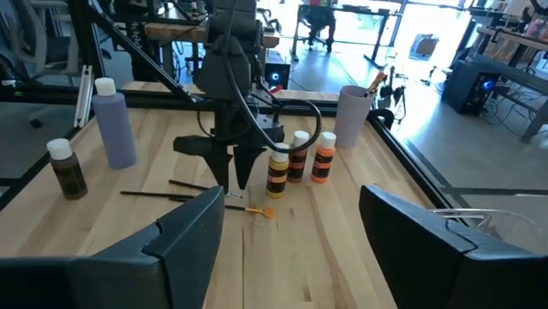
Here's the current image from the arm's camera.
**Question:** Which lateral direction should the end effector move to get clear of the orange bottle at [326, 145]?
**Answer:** Left

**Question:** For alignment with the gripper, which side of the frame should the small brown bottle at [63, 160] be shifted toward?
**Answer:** Right

